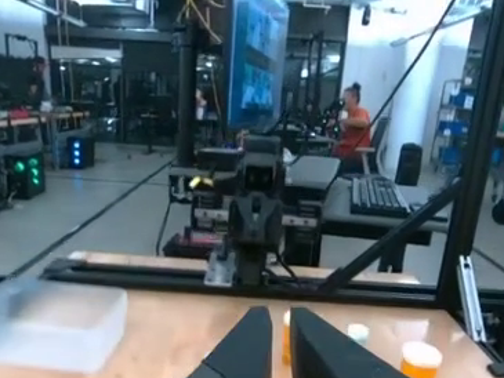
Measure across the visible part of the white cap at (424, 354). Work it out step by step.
Physical size ~ 4.5 cm
Edges: (403, 350), (442, 358)
Size in the image = sqrt((442 - 403)**2 + (358 - 350)**2) = 40 px
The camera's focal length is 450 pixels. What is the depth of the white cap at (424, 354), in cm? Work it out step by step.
Depth = focal length * physical size / size in the image = 450 * 4.5 / 40 = 50.6 cm
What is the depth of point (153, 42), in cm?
524.7
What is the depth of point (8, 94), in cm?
454.0
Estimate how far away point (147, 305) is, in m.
0.750
